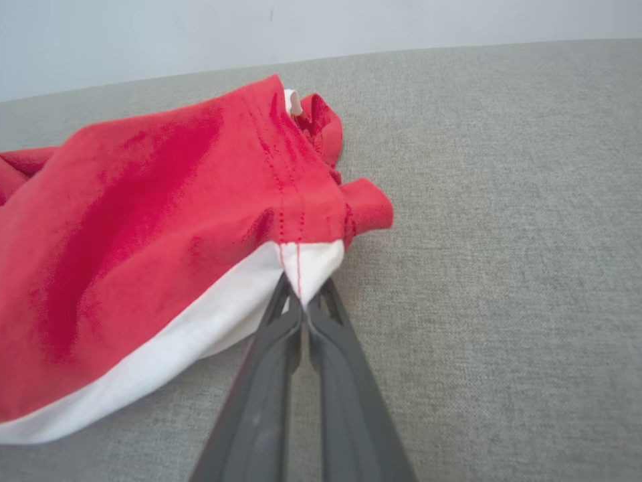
The distance from the camera to the garment seen at (123, 242) is 0.115 meters.
Between pixel (99, 464) and pixel (494, 57), the one closer to the camera is pixel (99, 464).
Pixel (38, 452) is at a depth of 0.116 meters.
Comparing pixel (230, 16) and pixel (146, 373), the smaller distance from the camera belongs to pixel (146, 373).
In this image, the depth of pixel (505, 446) is roughly 0.099 meters.
From where the picture was taken, pixel (174, 216) is about 0.117 meters away.
The straight-line distance between the garment seen at (123, 242) and pixel (99, 464) is 0.084 meters.
